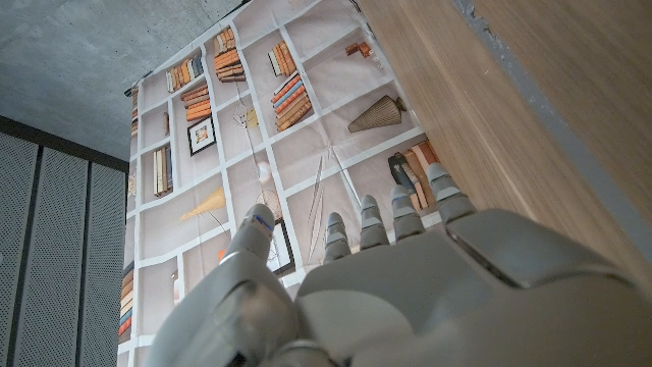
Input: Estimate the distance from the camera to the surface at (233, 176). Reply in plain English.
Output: 59.4 centimetres.
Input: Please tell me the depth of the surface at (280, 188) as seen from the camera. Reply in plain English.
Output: 54.0 centimetres from the camera.
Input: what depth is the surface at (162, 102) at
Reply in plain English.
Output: Looks like 80.8 centimetres.
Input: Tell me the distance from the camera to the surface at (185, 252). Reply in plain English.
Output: It's about 56.8 centimetres away.
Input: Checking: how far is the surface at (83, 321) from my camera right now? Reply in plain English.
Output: Looks like 100.9 centimetres.
